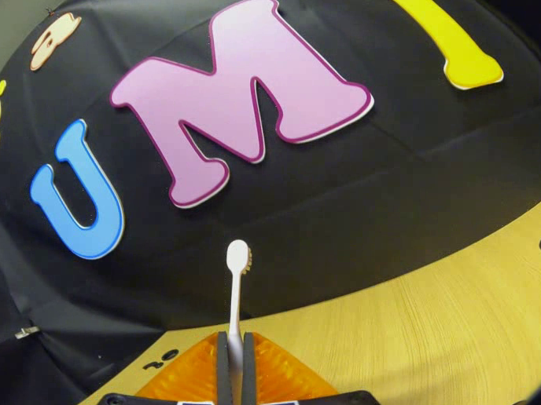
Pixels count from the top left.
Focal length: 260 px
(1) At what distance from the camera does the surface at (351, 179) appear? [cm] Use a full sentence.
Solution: Seen from the camera, the surface at (351, 179) lies at a depth of 37.7cm.
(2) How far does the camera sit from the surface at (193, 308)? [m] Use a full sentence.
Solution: The distance between the lens and the surface at (193, 308) is 0.532m.
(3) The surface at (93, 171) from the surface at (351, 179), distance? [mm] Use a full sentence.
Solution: The surface at (93, 171) and the surface at (351, 179) are 491mm apart.
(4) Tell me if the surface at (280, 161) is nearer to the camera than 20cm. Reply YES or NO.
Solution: NO
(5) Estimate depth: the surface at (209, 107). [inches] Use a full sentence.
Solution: Measured from the camera, the surface at (209, 107) is 14.4in away.
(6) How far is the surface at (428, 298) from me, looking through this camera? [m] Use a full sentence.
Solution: Along the camera's viewing axis, the surface at (428, 298) is 0.315m out.
